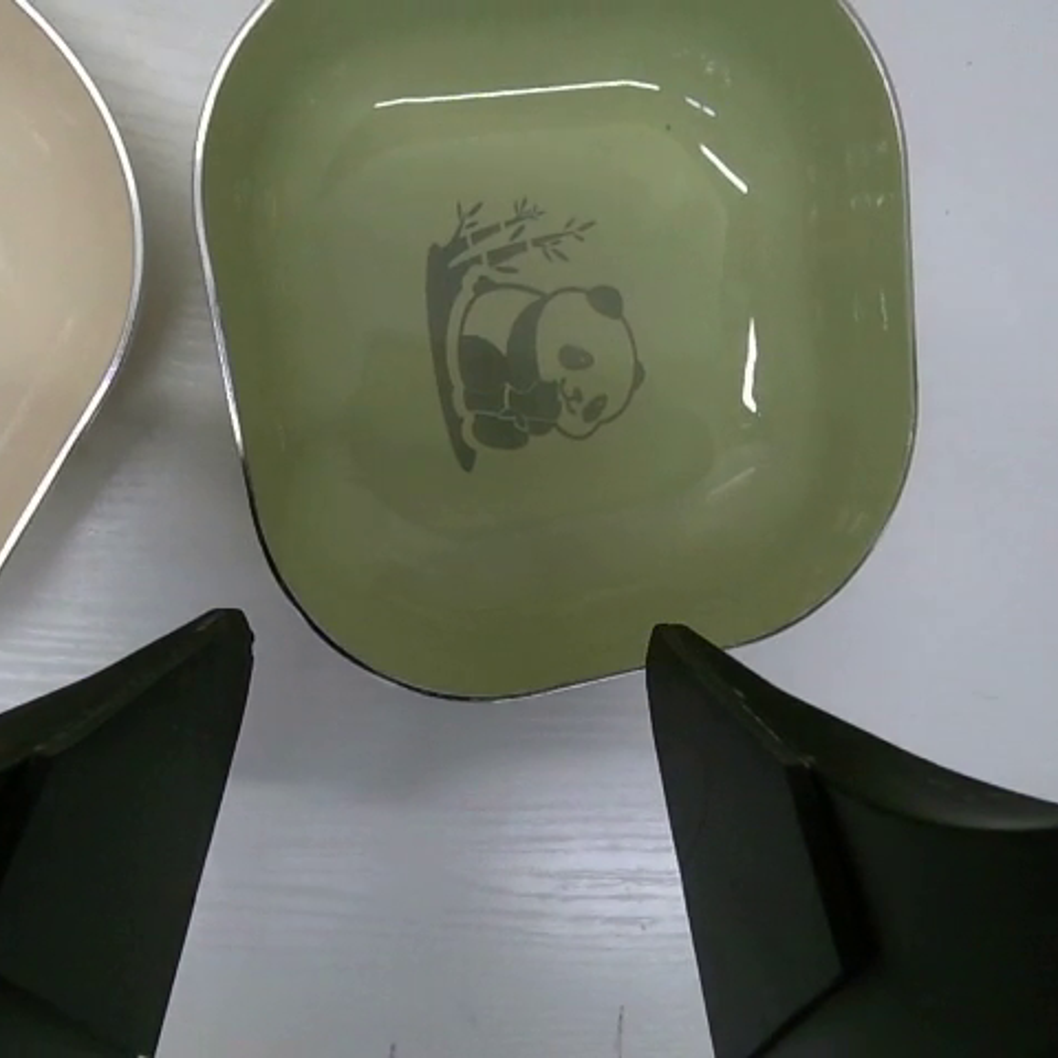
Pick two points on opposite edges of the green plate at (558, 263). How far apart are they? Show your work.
Real span ≈ 14.3 cm
Opposite edges: (223, 348), (911, 348)
Apparent span = 911 - 223 = 688 px
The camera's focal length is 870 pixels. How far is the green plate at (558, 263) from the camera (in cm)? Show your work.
Distance = focal length * real span / apparent span = 870 * 14.3 / 688 = 18.1 cm
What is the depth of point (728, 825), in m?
0.10
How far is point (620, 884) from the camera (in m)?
0.23
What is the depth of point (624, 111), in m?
0.19
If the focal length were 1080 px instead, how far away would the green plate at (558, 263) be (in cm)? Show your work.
Distance = focal length * real span / apparent span = 1080 * 14.3 / 688 = 22.4 cm
